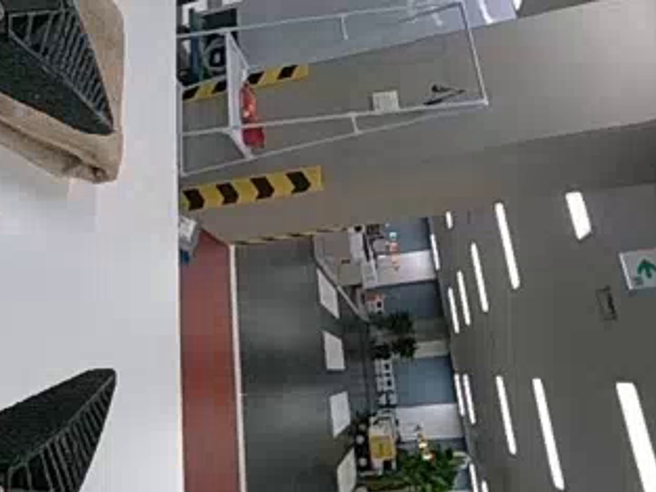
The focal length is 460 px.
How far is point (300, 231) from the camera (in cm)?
295.8
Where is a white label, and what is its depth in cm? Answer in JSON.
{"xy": [646, 262], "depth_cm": 265.5}
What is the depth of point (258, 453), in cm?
342.1
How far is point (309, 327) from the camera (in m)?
5.903
